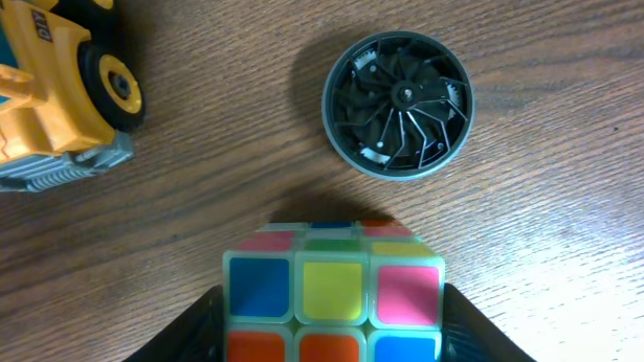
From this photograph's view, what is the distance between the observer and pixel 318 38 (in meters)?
0.141

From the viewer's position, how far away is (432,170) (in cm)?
11.6

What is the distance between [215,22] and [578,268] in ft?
0.595

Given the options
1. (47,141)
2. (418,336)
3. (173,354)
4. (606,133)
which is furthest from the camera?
(606,133)

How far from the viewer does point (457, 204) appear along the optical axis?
139mm

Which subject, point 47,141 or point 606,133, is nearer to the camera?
point 47,141

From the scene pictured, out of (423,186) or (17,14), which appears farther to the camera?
(423,186)

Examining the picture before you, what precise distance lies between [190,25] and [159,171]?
0.209 feet

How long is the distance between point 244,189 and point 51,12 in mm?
90

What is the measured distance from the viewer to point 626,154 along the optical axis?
135mm

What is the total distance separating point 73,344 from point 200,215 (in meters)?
0.083

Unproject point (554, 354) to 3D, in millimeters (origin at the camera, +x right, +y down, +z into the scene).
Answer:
(95, 71, 138)

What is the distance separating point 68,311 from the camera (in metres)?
0.149

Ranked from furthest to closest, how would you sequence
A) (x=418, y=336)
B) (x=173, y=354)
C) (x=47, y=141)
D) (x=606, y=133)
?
(x=606, y=133) → (x=47, y=141) → (x=418, y=336) → (x=173, y=354)

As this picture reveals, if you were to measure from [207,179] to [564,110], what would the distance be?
0.490 ft

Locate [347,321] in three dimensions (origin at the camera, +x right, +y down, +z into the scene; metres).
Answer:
(0.006, 0.035, 0.084)

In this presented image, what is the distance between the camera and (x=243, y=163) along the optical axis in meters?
0.143

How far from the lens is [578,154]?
136 millimetres

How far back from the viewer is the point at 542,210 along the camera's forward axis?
0.450ft

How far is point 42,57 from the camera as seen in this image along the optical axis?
0.333 ft

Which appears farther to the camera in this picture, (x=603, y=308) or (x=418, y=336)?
(x=603, y=308)

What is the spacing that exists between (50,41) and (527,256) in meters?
0.187

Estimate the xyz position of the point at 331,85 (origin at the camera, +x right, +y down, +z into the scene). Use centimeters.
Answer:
(0.3, -3.3, 11.8)
